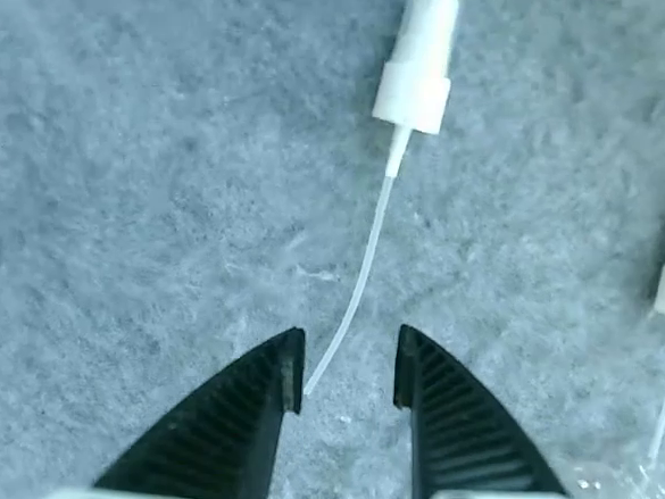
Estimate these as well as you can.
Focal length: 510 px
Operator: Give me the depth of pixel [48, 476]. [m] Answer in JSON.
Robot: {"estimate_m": 0.226}
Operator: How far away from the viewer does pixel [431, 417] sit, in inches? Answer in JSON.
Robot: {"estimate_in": 3.8}
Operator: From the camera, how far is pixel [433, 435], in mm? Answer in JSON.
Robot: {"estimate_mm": 92}
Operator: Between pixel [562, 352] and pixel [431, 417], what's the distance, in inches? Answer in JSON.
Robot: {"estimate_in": 5.2}
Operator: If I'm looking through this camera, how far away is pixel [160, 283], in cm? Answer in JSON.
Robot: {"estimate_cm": 20.3}
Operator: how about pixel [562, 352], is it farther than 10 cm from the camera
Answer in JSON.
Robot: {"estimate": true}
